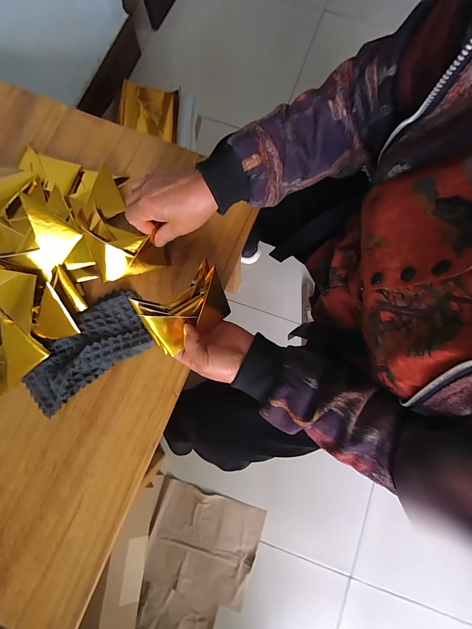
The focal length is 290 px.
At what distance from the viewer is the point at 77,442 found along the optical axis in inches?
14.77

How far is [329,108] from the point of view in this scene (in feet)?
0.961

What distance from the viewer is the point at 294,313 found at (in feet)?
2.839

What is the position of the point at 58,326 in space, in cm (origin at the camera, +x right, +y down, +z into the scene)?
(-23.0, 1.5, 37.2)

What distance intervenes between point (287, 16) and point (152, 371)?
5.167ft

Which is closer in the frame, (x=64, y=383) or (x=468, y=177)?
(x=468, y=177)

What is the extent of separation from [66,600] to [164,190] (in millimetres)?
502

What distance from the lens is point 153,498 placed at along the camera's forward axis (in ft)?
2.364

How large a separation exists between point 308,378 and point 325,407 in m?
0.034

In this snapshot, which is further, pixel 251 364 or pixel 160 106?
pixel 160 106

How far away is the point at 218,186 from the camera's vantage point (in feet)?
1.058

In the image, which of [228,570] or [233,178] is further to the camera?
[228,570]

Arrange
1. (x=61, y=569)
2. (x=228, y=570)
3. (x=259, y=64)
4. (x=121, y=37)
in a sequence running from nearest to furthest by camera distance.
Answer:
(x=61, y=569)
(x=228, y=570)
(x=121, y=37)
(x=259, y=64)

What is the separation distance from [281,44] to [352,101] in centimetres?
135.7

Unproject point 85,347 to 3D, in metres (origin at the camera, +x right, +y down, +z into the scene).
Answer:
(-0.198, 0.044, 0.378)

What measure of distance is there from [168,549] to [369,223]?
0.883 metres

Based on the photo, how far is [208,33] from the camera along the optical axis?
119.0 cm

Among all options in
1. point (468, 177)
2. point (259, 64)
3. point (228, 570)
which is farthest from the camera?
point (259, 64)

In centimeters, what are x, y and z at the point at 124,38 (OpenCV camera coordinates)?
(-36.7, -90.9, 94.2)

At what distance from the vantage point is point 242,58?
4.182 ft

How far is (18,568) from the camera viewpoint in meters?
0.349

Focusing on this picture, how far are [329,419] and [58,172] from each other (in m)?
0.512

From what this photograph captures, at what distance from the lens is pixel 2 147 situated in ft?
1.501
